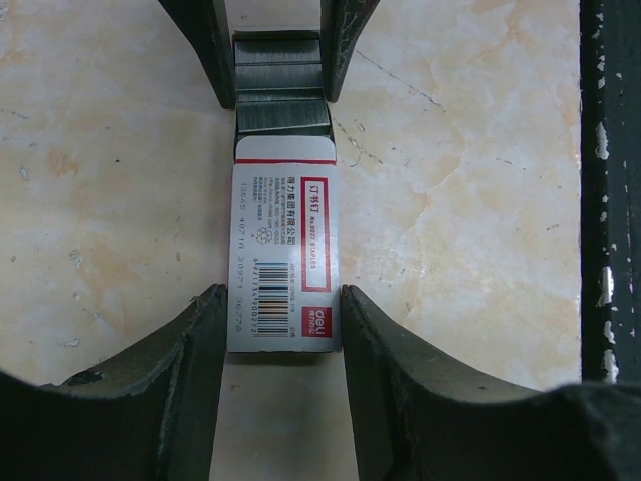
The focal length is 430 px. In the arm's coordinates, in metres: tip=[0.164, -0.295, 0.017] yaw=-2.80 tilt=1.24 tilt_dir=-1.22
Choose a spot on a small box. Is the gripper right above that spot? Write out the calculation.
Small box: pixel (283, 237)
Where the gripper would land: (283, 296)
Offset right in the image ~ 0.000 m
Offset up in the image ~ 0.019 m
Image right, in the arm's axes = (cos(yaw), sin(yaw)) = (cos(-2.80), sin(-2.80)) = (-0.942, -0.335)
Image up, in the arm's axes = (-sin(yaw), cos(yaw)) = (0.335, -0.942)
Move = offset right * image right + offset up * image up = 0.000 * (-0.942, -0.335) + 0.019 * (0.335, -0.942) = (0.006, -0.018) m
Goal = tip + move = (0.164, -0.295) + (0.006, -0.018) = (0.170, -0.313) m
Length of the move = sqrt(0.006**2 + (-0.018)**2) = 0.019 m
Lined up (within 0.02 m)? 0.019 < 0.02, so yes
